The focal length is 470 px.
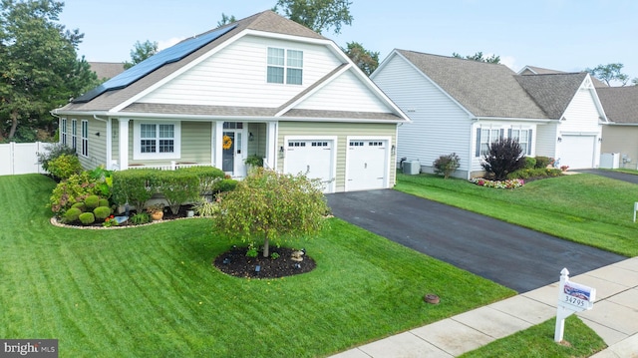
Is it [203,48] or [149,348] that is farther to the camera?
[203,48]

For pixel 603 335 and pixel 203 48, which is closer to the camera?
pixel 603 335

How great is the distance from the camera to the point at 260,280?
9250 millimetres

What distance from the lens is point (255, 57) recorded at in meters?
17.4

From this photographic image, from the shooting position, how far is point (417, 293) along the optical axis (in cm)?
911

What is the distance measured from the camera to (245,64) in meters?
17.2

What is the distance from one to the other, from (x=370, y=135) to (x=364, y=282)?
10.9m

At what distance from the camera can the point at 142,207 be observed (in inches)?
537

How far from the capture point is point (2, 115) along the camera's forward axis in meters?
29.6

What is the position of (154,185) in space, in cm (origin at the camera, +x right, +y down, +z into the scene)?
(-469, 20, 1341)

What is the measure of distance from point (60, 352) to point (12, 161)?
19621mm

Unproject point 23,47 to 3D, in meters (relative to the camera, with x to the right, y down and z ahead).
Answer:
(-18.29, -8.14, 29.17)

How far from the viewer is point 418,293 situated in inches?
359

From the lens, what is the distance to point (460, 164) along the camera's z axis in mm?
24219

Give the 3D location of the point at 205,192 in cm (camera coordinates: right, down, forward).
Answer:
(-355, 44, 1480)

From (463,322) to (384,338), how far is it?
5.24 ft

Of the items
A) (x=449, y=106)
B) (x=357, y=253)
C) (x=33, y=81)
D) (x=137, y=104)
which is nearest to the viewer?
(x=357, y=253)

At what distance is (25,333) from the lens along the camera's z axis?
6992 mm

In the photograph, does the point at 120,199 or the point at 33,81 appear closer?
the point at 120,199

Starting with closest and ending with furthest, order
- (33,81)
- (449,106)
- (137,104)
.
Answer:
1. (137,104)
2. (449,106)
3. (33,81)

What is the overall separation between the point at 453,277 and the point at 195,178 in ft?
25.7

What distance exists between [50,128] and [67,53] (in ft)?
18.1

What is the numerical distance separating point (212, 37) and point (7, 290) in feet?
43.2
